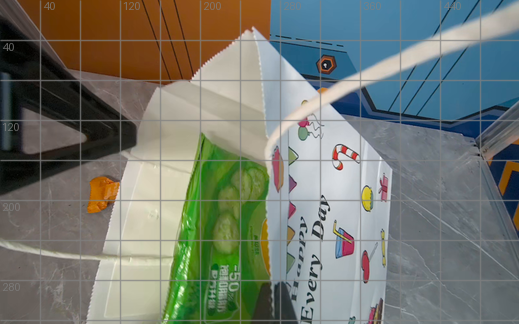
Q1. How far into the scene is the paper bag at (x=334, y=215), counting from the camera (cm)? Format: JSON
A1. {"value_cm": 17.3}

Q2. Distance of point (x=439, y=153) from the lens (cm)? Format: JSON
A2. {"value_cm": 50.9}

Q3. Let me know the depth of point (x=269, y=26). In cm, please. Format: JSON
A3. {"value_cm": 47.4}

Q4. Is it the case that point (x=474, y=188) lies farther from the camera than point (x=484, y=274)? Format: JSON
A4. {"value": true}

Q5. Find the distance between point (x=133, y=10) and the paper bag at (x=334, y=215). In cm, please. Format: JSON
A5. {"value_cm": 59.2}

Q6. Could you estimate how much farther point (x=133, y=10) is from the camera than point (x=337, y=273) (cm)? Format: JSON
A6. {"value_cm": 34.2}

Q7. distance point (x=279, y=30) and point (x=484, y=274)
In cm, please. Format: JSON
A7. {"value_cm": 58.5}

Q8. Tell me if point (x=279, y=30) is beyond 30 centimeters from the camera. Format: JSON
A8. {"value": true}

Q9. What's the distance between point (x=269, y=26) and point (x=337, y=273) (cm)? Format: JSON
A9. {"value_cm": 46.6}

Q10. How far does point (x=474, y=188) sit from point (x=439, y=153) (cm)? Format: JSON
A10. {"value_cm": 9.7}

